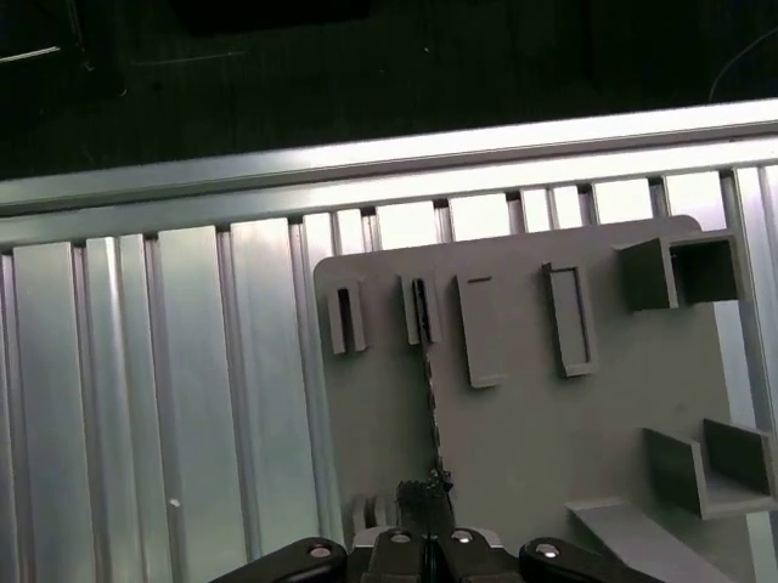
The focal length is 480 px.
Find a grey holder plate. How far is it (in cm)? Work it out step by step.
Location: (552, 371)
Endpoints: (331, 415), (726, 398)
Size in the image = √((726 - 331)² + (415 - 398)²) = 395 px
Physical size ≈ 20.7 cm
Distance from the camera = focal length · physical size / size in the image = 480 · 20.7 / 395 = 25.2 cm
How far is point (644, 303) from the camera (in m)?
0.235
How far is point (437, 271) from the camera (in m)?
0.252
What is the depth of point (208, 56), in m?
1.079
